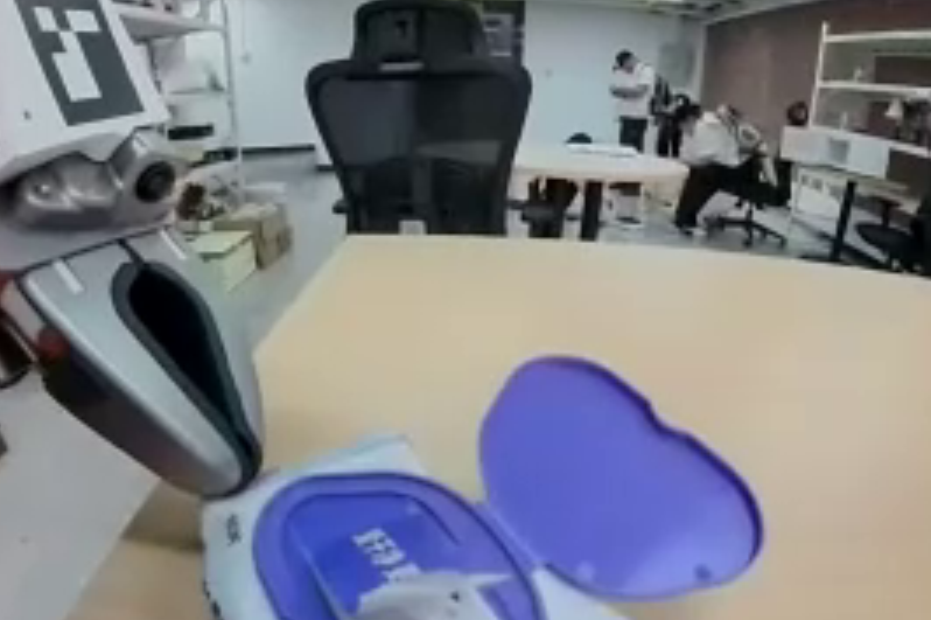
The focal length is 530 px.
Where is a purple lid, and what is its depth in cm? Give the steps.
Pixel: (610, 495)
Endpoints: (496, 401), (722, 584)
Span in pixels = √((722 - 496)² + (584 - 401)²) = 291 px
Physical span ≈ 10.6 cm
Distance = focal length × physical span / span in pixels = 530 × 10.6 / 291 = 19.3 cm
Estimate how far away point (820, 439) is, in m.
0.300
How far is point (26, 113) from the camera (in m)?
0.125
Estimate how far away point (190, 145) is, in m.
2.856
